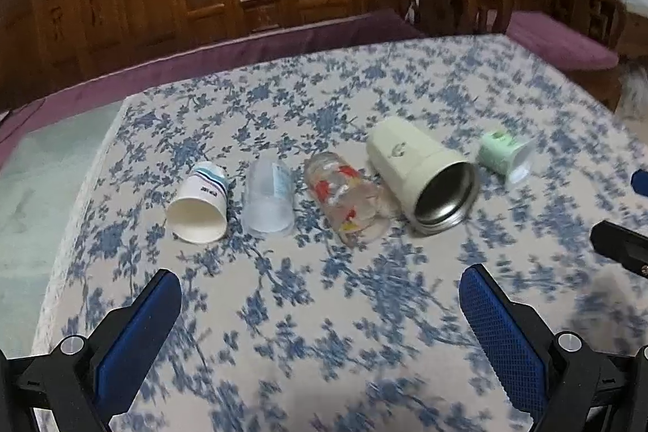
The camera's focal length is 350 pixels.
The object referred to as the white paper cup at (x=197, y=212) is roughly 9.8 centimetres long.
The camera's distance to the white paper cup at (x=197, y=212) comes out to 37.0 centimetres.
